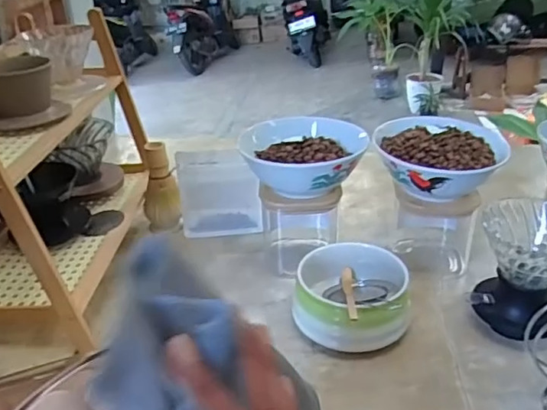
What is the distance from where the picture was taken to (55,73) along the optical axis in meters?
0.729

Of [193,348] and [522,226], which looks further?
[522,226]

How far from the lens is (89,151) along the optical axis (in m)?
0.796

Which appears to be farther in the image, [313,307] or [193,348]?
[313,307]

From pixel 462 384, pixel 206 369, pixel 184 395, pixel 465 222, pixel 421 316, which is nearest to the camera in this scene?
pixel 184 395

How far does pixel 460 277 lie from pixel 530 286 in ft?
0.508

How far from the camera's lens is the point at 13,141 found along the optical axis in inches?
23.88

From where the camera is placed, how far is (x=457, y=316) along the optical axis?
63.3cm

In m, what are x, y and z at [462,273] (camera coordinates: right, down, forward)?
(0.250, 0.091, 0.729)

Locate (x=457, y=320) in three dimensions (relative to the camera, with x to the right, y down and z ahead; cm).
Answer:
(20.9, 13.2, 62.7)

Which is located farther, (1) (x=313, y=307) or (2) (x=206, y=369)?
(1) (x=313, y=307)

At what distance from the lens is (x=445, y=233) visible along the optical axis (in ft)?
2.544

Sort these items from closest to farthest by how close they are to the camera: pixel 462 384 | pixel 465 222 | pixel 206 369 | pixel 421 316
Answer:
pixel 206 369 → pixel 462 384 → pixel 421 316 → pixel 465 222

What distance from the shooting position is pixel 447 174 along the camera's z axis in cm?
60.7

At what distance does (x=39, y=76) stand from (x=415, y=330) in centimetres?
52.0

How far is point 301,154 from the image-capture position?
64.7cm

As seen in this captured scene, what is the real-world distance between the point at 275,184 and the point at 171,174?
19.8 cm

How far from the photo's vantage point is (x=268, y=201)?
27.01 inches

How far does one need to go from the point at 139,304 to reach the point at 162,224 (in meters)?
0.577

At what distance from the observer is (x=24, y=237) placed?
52.8 cm

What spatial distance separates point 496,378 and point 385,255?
0.168 m

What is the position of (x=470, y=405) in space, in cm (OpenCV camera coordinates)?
(19.0, 19.2, 52.8)

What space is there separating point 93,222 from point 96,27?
0.274m
